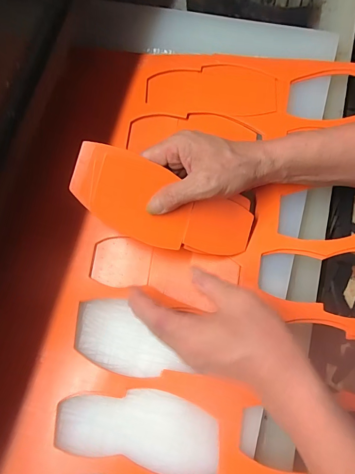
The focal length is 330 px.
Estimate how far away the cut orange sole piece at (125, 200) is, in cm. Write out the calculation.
Endpoints: (72, 174), (188, 216)
Real span ≈ 12.3 cm
Apparent span = √((188 - 72)² + (216 - 174)²) = 123 px
Distance = focal length × real span / apparent span = 330 × 12.3 / 123 = 33.0 cm
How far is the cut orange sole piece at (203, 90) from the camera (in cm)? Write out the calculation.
Endpoints: (146, 90), (276, 90)
Real span ≈ 17.0 cm
Apparent span = 276 - 146 = 130 px
Distance = focal length × real span / apparent span = 330 × 17.0 / 130 = 43.2 cm
